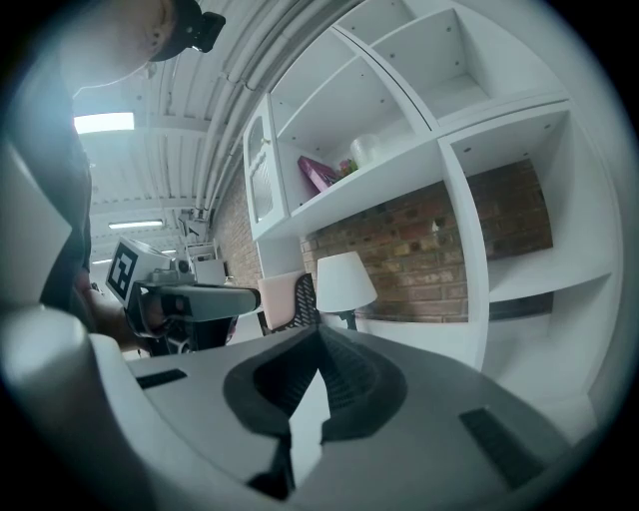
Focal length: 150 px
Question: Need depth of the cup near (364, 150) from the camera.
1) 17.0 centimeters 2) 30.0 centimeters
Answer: 2) 30.0 centimeters

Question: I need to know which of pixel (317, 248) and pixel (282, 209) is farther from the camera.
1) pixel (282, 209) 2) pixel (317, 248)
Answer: 2) pixel (317, 248)

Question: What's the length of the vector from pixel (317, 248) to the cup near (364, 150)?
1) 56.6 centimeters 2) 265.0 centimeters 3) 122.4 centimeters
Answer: 1) 56.6 centimeters

